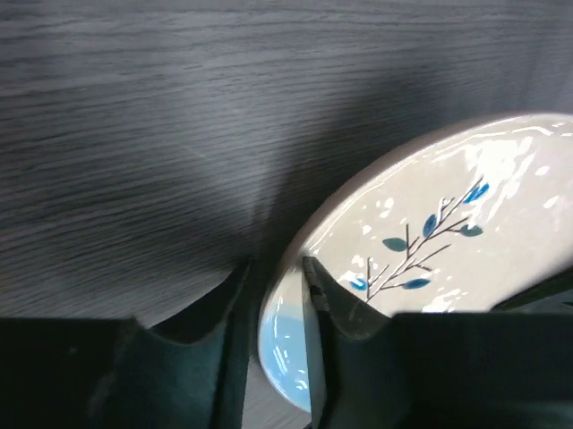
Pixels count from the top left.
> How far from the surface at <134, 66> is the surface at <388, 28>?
0.100 metres.
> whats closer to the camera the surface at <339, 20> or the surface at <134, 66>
The surface at <134, 66>.
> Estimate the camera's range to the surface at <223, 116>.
0.113 metres.
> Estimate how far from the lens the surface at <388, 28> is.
0.139 metres.
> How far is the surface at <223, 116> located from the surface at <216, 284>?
0.068 metres.
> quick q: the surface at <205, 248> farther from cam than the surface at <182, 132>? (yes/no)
Yes.
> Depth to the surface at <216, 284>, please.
0.144 metres.
